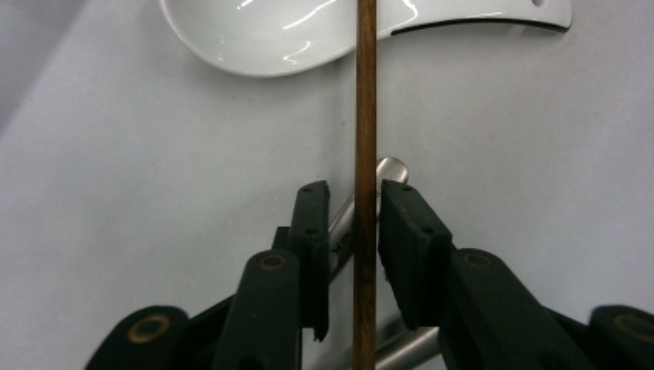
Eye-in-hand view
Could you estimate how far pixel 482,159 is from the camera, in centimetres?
12.0 centimetres
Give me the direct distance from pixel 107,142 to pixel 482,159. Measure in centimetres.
12.9 centimetres
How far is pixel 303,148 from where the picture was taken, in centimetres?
11.5 centimetres
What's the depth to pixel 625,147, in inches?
4.9 inches
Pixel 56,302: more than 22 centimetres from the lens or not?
no
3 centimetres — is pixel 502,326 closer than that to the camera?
no
